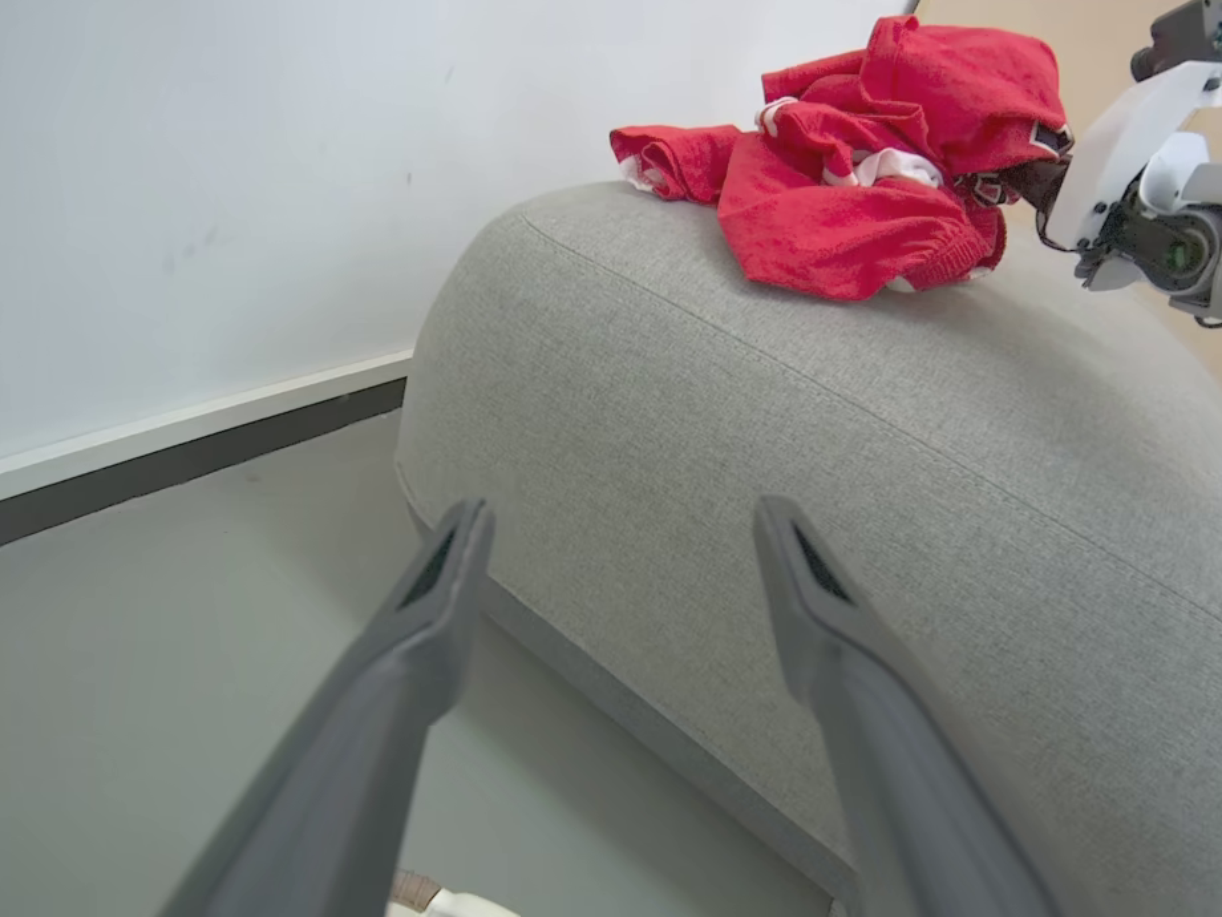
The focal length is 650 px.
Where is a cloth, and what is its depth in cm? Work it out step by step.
Location: (927, 108)
Edge pixels: (724, 232), (1058, 93)
Span in pixels = sqrt((1058 - 724)**2 + (232 - 93)**2) = 362 px
Physical span ~ 20.5 cm
Distance from the camera = focal length * physical span / span in pixels = 650 * 20.5 / 362 = 36.8 cm
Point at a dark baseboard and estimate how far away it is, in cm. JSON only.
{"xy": [372, 400], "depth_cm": 69.7}
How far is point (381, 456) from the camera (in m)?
0.670
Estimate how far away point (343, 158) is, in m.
0.525
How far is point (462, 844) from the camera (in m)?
0.403
